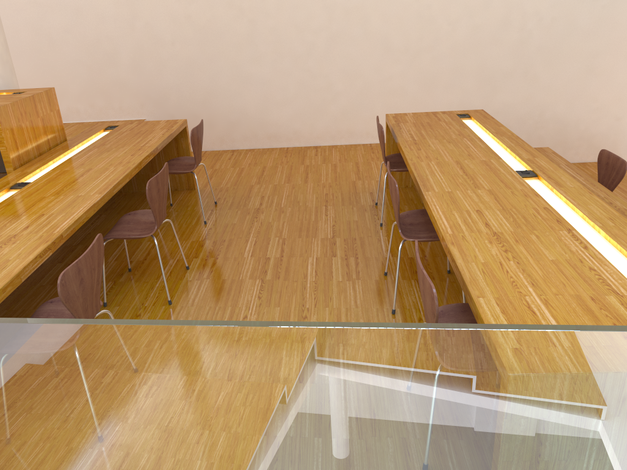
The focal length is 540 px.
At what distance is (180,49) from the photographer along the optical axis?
5.47 metres

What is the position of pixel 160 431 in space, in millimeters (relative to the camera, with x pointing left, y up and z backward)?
(425, -547, -1510)

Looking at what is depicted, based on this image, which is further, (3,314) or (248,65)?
(248,65)

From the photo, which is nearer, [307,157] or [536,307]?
[536,307]

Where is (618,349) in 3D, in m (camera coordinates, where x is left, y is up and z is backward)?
(-0.70, -0.26, -1.25)

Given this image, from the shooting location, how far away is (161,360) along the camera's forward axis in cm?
140

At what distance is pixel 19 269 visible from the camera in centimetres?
207

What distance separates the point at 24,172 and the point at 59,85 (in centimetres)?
278

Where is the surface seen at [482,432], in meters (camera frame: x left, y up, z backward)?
(-0.44, -0.51, -1.40)

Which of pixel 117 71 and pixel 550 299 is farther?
pixel 117 71

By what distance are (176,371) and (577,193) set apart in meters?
1.98

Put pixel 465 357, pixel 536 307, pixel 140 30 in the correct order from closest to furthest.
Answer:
pixel 465 357
pixel 536 307
pixel 140 30

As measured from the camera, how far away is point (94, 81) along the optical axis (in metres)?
5.62

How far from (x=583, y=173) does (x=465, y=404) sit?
2.86 m

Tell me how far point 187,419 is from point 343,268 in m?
1.86

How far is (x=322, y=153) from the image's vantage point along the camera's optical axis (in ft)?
18.2

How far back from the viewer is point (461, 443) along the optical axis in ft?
4.65

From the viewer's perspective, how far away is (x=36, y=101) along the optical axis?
3658 mm

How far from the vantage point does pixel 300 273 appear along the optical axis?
3.20m

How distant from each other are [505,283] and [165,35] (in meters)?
4.72

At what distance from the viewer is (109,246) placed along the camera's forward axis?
3.70m

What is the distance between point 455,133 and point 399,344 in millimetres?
2583

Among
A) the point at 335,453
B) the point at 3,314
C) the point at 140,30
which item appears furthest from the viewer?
the point at 140,30
